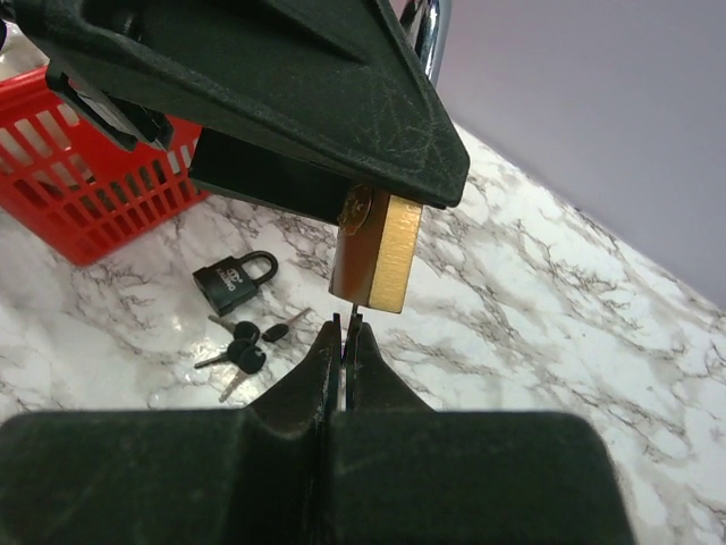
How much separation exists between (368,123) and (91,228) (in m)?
0.447

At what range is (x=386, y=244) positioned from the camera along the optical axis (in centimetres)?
10.8

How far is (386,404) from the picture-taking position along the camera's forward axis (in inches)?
3.21

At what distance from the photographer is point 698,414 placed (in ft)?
1.608

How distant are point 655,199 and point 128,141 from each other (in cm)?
59.5

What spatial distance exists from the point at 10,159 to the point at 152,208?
160 mm

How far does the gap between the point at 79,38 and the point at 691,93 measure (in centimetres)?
55.2

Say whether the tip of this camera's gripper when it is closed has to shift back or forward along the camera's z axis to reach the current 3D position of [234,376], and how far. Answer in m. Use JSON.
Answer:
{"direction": "forward", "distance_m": 0.305}

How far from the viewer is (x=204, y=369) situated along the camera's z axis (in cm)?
45.4

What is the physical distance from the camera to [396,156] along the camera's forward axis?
0.098 metres

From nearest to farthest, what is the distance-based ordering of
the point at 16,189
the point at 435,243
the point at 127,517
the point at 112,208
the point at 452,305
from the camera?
the point at 127,517 → the point at 16,189 → the point at 112,208 → the point at 452,305 → the point at 435,243

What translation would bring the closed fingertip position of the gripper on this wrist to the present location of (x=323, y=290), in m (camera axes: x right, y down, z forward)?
(-0.042, -0.002, 0.366)

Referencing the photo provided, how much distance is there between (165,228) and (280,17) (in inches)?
19.55

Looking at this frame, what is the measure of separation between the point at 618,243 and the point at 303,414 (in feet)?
2.086

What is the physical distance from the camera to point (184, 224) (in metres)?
0.537

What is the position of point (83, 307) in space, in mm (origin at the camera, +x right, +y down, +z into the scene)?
(-302, 34, 472)

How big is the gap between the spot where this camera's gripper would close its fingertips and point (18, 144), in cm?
33.5

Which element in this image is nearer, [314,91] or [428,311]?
[314,91]

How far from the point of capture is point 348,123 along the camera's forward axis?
95 millimetres

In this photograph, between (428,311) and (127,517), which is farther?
(428,311)

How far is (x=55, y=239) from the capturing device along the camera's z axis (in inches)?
16.67

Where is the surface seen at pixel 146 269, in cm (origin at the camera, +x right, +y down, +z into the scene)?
(-24.8, -0.6, 50.2)

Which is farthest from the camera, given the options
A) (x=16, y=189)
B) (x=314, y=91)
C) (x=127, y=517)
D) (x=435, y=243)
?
(x=435, y=243)

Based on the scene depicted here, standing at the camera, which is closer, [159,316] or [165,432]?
[165,432]

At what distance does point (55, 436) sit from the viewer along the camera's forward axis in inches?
1.32

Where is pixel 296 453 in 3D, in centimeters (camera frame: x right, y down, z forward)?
(-0.7, 1.8, 4.5)

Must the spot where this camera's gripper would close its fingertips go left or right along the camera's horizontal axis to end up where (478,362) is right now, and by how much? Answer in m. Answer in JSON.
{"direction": "right", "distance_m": 0.130}
